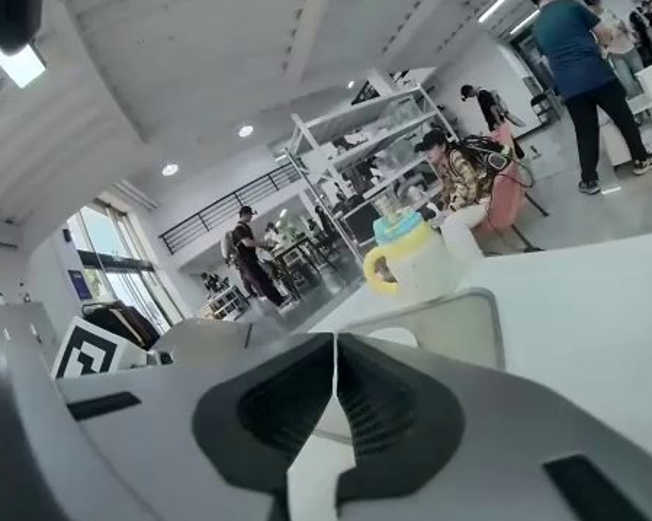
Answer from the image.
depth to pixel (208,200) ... 483 cm
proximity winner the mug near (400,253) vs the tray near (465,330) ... the tray
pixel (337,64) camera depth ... 245 cm
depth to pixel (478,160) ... 130 cm
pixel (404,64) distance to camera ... 306 cm
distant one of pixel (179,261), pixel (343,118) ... pixel (179,261)
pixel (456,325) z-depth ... 29 cm
